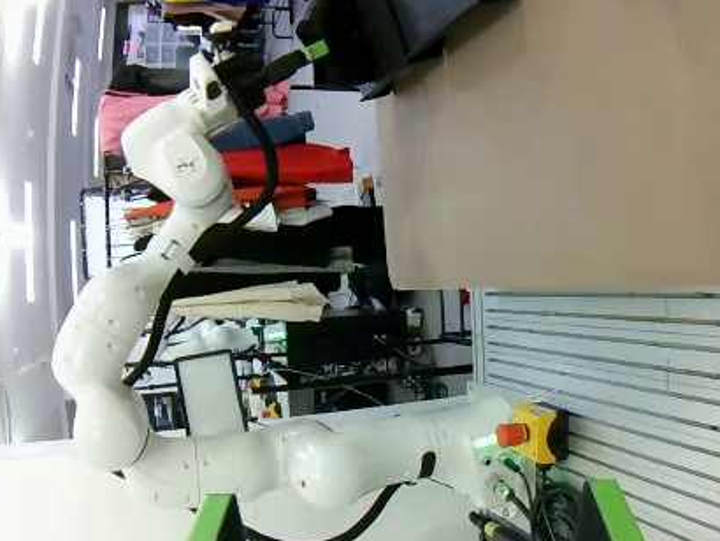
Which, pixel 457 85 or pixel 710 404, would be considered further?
pixel 457 85

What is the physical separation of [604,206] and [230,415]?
0.888 meters

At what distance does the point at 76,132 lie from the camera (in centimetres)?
606.7

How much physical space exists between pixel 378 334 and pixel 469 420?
2346 mm

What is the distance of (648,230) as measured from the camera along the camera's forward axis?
55.6 centimetres

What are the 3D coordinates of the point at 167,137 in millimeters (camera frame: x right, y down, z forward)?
(-283, -196, 901)

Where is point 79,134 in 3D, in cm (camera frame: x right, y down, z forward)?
(-295.7, -146.1, 623.6)

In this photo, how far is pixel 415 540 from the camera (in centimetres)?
206.0

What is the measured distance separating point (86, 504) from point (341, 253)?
1.228m

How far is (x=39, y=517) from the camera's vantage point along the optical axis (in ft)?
4.426

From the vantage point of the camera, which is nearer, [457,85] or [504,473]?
[457,85]

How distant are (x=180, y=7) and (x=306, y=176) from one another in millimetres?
3771

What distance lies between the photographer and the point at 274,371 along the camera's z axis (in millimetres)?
3321

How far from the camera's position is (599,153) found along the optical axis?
0.617 metres

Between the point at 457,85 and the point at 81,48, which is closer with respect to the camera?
the point at 457,85

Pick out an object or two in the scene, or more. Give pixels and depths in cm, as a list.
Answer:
- slatted metal panel [662,359]: 71.7 cm

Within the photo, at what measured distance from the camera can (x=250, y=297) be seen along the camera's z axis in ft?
7.143

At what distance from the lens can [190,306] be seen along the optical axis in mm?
2146
